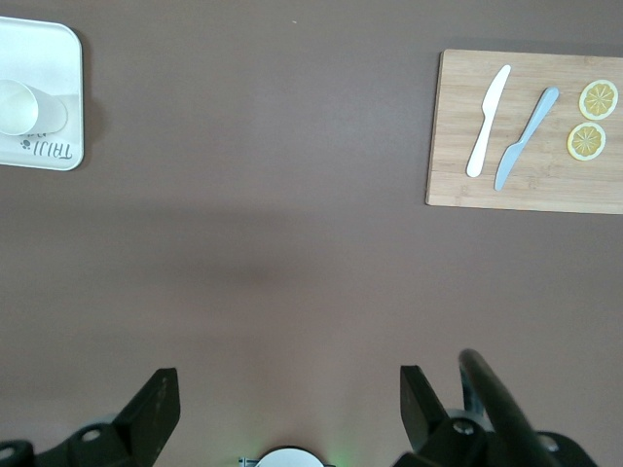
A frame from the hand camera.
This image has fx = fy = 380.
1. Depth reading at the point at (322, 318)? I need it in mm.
around 662 millimeters
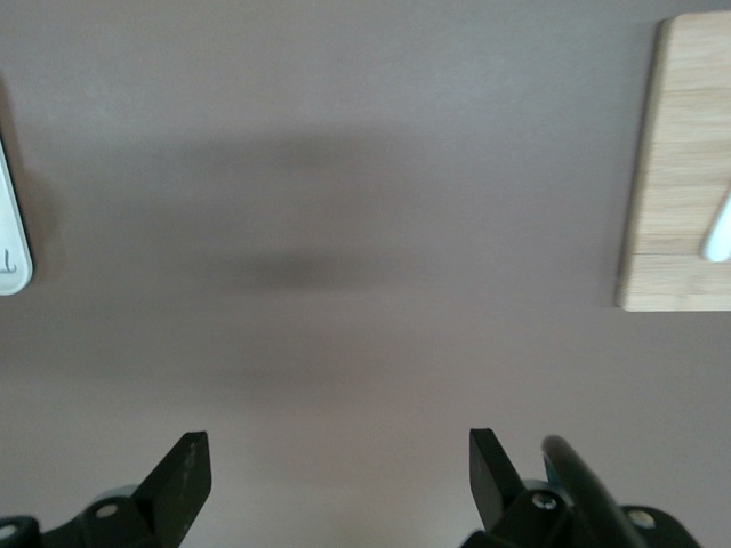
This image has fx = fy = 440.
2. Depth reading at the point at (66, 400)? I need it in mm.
around 485 millimeters
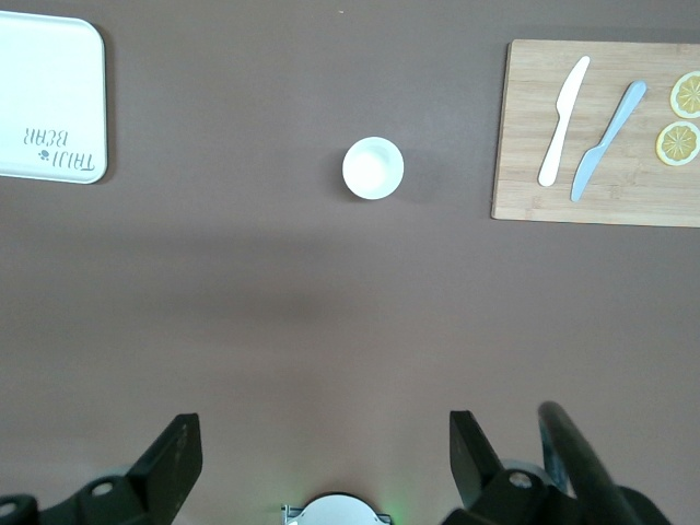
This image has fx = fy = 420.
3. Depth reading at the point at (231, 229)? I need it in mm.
around 628 millimeters
